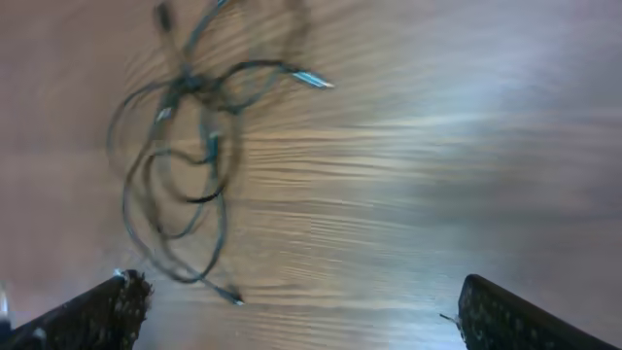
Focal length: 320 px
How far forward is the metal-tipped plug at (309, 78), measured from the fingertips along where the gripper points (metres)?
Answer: I'd say 0.237 metres.
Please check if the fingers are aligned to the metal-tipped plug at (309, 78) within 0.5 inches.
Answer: No.
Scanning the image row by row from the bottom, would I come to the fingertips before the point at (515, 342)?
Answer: No.
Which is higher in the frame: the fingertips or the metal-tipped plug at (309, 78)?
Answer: In the frame, the metal-tipped plug at (309, 78) appears higher than the fingertips.
